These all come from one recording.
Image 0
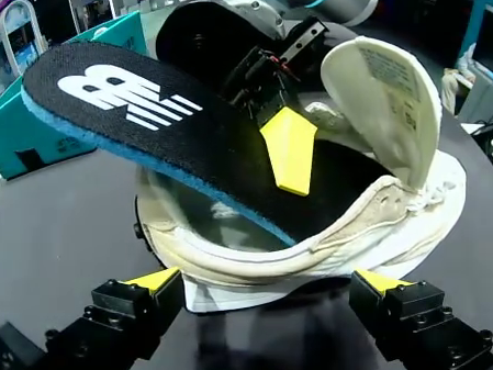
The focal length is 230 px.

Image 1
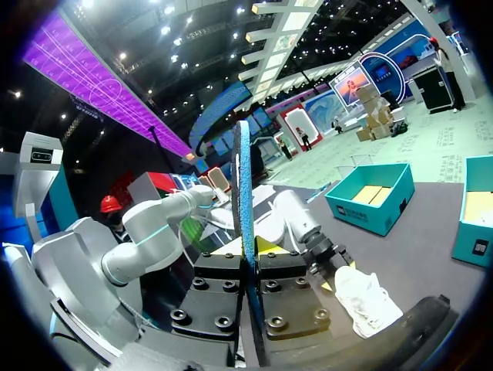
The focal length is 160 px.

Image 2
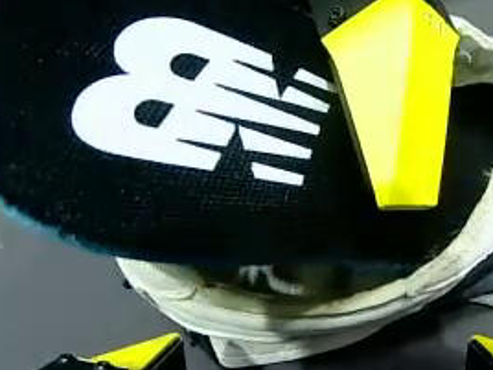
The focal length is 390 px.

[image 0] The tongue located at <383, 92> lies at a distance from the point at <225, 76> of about 11.5 centimetres.
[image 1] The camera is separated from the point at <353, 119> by 572.3 centimetres.
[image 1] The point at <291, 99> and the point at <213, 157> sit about 533.1 centimetres from each other.
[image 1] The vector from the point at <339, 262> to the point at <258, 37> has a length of 756.0 centimetres.
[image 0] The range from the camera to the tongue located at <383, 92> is 9.7 centimetres.
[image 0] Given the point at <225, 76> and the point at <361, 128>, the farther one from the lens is the point at <225, 76>.
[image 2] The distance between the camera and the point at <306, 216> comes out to 6.5 centimetres.
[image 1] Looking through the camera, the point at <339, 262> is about 39.1 centimetres away.
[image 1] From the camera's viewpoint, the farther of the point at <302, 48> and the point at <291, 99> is the point at <291, 99>.
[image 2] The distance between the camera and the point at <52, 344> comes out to 20.2 centimetres.
